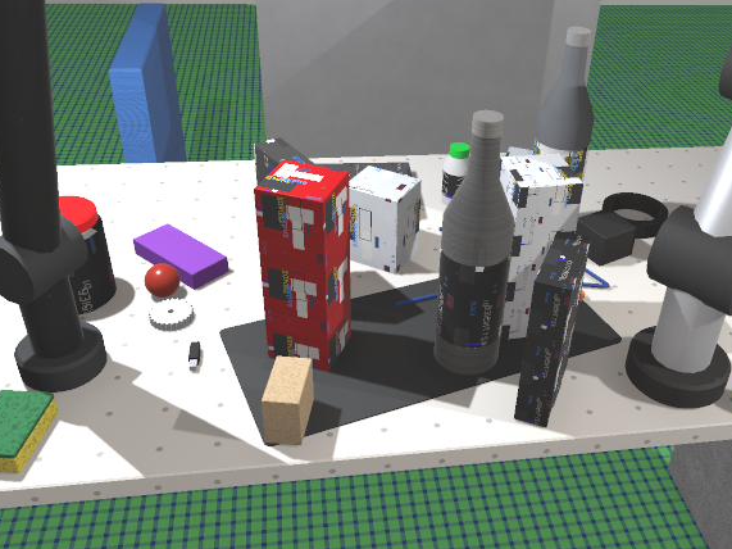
what depth is the box located at (383, 218) at
A. 3774 millimetres
B. 1039 millimetres
C. 1980 millimetres
D. 545 millimetres
B
what depth is the point at (189, 262) at
A. 502 millimetres
B. 1057 millimetres
B
what depth is the bottle located at (454, 169) at
A. 1688 millimetres
B. 1193 millimetres
B
what depth is the point at (478, 143) at
A. 7484 millimetres
B. 3512 millimetres
C. 1648 millimetres
D. 773 millimetres
D
what depth is the point at (355, 202) at
A. 1049 millimetres
B. 585 millimetres
C. 327 millimetres
D. 1880 millimetres
A
what depth is the point at (57, 189) at
A. 793 millimetres
B. 1739 millimetres
C. 3816 millimetres
D. 8371 millimetres
A
Depth to the point at (78, 366), please.
A. 883 millimetres
B. 449 millimetres
A
